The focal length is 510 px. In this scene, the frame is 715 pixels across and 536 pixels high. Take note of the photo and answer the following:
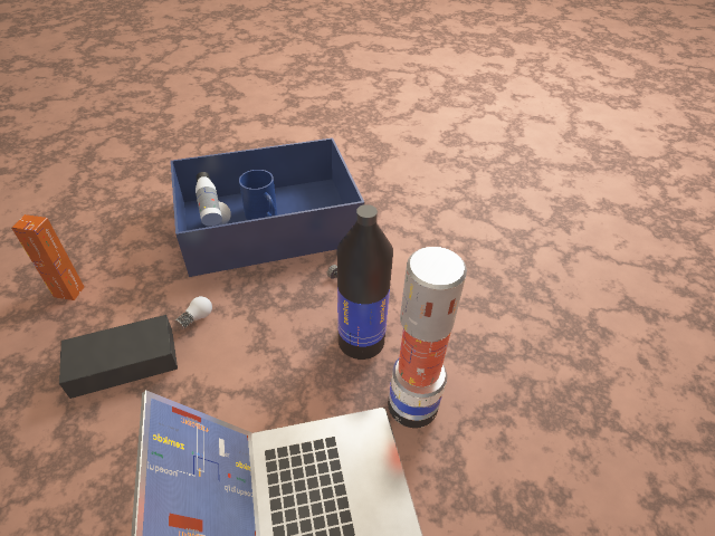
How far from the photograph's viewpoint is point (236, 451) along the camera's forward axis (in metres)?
0.755

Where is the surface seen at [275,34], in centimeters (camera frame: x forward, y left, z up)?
(198.0, 32.0, 91.2)

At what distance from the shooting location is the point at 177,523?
600mm

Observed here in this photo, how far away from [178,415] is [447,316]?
389mm

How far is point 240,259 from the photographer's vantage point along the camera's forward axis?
107.0cm

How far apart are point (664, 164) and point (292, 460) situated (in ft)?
4.153

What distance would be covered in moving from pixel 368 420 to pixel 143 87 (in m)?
1.366

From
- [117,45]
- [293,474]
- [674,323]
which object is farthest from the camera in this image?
[117,45]

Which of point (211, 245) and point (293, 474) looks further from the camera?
point (211, 245)

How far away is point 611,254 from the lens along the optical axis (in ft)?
3.737

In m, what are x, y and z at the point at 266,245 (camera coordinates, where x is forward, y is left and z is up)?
(1.062, 0.190, 0.048)

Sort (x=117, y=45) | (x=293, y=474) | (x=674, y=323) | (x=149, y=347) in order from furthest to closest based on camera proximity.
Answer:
(x=117, y=45)
(x=674, y=323)
(x=149, y=347)
(x=293, y=474)

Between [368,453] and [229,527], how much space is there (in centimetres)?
22.8

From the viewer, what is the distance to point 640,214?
123.9cm

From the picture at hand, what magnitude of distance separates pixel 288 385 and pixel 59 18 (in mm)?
1994

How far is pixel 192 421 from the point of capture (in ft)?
2.338

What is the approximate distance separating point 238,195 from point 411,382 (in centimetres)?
71.0

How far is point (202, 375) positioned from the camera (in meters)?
0.896

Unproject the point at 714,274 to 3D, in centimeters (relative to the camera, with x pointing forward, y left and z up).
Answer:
(110.1, -77.3, -1.3)

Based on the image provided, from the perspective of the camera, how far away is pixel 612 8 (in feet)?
7.430

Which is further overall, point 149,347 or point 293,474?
point 149,347

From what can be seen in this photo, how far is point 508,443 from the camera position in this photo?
0.819m
